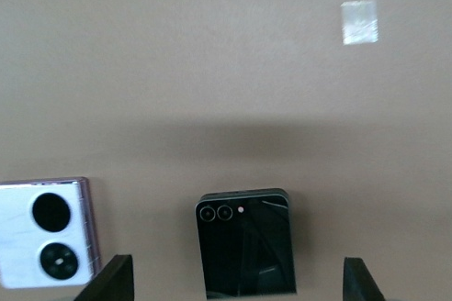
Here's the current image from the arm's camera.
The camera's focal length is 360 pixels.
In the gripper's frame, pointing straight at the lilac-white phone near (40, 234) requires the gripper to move down.
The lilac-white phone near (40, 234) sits 8 in from the gripper's fingertips.
